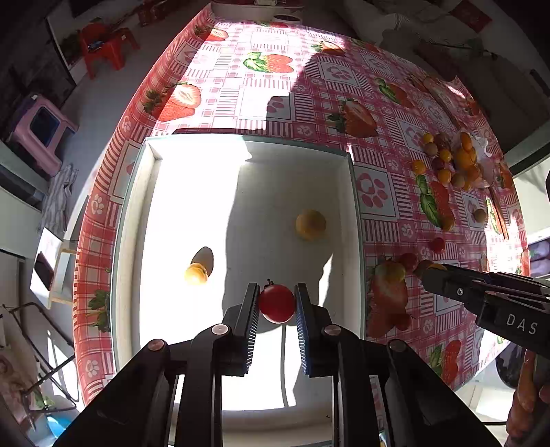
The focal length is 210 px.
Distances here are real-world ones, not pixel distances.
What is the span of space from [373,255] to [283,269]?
0.324 feet

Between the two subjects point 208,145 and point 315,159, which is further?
point 315,159

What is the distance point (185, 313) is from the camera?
0.16m

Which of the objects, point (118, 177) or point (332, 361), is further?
point (118, 177)

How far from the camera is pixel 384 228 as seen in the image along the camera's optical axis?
0.22 metres

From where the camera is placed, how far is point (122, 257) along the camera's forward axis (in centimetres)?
14.7

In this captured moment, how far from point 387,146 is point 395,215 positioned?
10.8cm

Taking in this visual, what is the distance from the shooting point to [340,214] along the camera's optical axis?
0.21 m

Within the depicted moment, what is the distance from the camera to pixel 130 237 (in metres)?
0.16

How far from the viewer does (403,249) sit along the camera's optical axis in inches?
8.53

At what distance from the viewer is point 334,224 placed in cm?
20.9

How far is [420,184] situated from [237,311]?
0.29m

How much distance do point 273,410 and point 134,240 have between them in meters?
0.21

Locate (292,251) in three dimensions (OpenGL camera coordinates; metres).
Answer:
(0.014, -0.015, -0.194)

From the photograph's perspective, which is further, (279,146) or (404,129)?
(404,129)

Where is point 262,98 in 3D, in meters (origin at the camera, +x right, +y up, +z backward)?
(-0.020, 0.182, -0.243)

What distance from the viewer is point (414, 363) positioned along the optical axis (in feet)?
0.17

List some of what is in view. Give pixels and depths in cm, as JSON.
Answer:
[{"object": "red cherry tomato", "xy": [277, 303], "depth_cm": 11.4}, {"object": "white box", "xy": [354, 206], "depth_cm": 18.5}]
